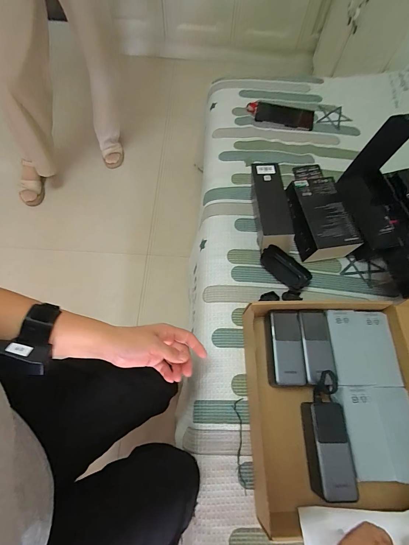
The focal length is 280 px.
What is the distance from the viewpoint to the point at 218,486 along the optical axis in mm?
438

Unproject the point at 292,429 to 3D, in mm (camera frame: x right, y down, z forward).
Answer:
(151, 270, 473)

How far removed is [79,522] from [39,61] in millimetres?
1143

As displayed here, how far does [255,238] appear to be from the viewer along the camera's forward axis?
0.633 m

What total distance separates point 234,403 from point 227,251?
0.305 m

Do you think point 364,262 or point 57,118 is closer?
point 364,262

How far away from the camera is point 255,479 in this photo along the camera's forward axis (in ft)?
1.453

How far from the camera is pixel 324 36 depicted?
143.3 centimetres

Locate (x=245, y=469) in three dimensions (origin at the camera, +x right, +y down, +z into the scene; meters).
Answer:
(0.066, 0.321, 0.449)

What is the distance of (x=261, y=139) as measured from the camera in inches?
30.56

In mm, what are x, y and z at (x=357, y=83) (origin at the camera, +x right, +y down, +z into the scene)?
(492, -606, 883)

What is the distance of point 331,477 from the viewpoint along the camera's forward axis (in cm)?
41.0

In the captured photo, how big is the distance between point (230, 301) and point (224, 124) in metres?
0.556

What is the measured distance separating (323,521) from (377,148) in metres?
0.627

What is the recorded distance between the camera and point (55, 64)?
40.69 inches

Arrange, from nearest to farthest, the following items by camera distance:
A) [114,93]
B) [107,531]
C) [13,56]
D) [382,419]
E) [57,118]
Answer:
[107,531]
[382,419]
[13,56]
[114,93]
[57,118]

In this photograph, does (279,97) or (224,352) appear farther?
(279,97)

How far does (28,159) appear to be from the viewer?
1078 millimetres

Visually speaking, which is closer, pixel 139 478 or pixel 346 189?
pixel 139 478

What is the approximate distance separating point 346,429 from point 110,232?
73.10 inches

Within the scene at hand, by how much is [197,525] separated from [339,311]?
420 mm

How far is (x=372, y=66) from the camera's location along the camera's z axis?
3.870 ft

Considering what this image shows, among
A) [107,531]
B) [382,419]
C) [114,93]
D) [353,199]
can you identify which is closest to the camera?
[107,531]
